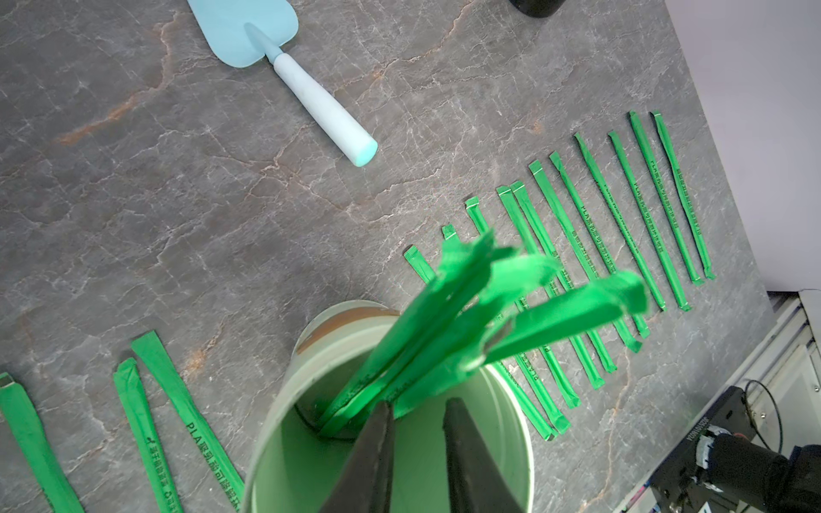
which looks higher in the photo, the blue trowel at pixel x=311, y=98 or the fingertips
the blue trowel at pixel x=311, y=98
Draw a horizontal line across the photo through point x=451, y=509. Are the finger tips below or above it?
above
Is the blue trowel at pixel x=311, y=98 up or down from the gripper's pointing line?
up
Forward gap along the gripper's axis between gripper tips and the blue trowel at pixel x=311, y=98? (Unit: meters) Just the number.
0.196
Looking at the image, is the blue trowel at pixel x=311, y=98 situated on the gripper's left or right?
left
